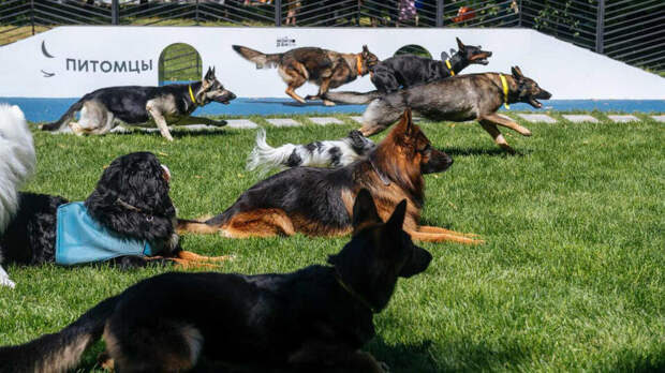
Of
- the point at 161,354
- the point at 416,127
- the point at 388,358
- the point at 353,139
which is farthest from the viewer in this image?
the point at 353,139

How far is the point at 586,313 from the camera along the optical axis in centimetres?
397

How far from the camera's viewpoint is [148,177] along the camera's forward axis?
480 centimetres

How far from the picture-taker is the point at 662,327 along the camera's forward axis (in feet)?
12.1

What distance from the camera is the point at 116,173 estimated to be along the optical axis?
4.82 meters

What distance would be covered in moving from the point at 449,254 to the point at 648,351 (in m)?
1.92

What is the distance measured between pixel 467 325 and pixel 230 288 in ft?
4.67

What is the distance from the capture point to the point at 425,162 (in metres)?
5.79

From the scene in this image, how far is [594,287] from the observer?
14.3 ft

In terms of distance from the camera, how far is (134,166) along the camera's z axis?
190 inches

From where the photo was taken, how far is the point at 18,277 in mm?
4625

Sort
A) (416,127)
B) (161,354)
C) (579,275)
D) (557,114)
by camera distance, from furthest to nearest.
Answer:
(557,114) → (416,127) → (579,275) → (161,354)

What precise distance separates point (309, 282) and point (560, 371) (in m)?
1.24

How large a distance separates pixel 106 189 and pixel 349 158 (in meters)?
3.08

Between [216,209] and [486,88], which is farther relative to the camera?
[486,88]

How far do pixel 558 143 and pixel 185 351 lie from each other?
8236 mm

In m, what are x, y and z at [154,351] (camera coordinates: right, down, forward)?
(-0.70, 0.65, 2.76)

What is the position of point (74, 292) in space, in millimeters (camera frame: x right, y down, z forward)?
(-1604, 657, 4336)

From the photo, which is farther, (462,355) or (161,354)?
(462,355)

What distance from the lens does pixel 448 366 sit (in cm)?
332

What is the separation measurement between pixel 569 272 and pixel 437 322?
51.9 inches

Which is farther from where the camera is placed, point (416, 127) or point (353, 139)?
point (353, 139)

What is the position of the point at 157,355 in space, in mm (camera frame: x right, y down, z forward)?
(-693, 667, 2756)
